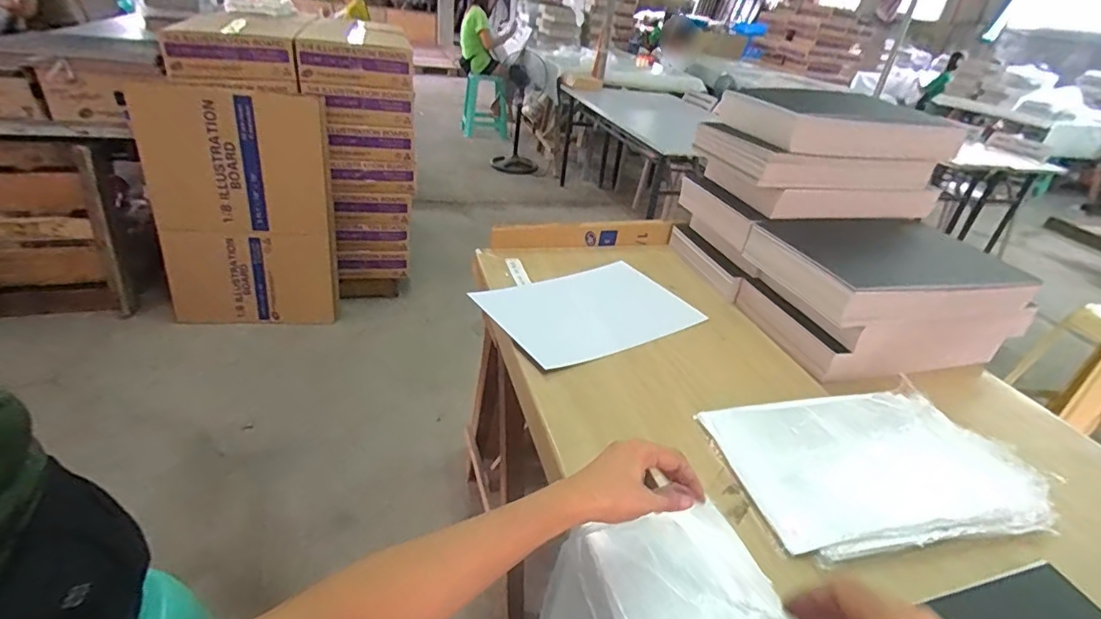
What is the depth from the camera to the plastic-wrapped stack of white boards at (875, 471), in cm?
68.6
